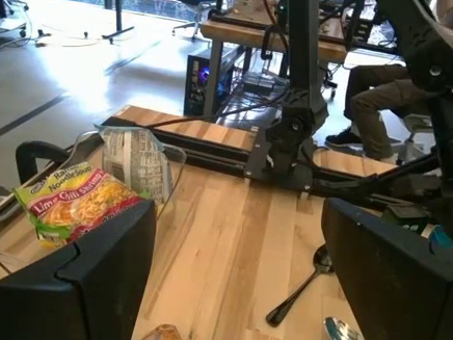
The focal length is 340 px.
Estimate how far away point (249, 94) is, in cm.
273.5
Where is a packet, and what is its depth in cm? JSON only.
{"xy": [81, 198], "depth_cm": 41.5}
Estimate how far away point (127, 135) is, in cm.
48.1
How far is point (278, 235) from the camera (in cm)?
52.7
